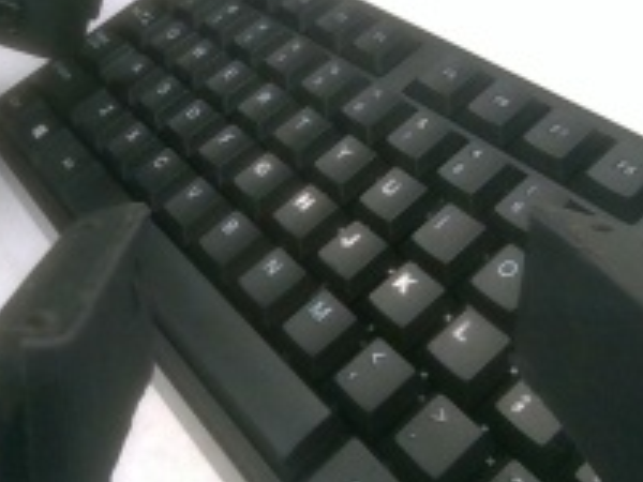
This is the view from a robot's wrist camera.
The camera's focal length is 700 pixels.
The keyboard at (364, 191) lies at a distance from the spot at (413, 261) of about 2.6 cm.
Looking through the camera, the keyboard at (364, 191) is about 19.1 cm away.
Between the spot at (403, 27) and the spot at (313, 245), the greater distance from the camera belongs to the spot at (403, 27).
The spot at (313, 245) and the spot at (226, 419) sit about 4.9 cm from each other.
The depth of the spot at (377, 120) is 19.9 cm.
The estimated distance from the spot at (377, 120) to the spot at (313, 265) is 4.8 cm.
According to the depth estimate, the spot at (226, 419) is 16.4 cm from the camera.
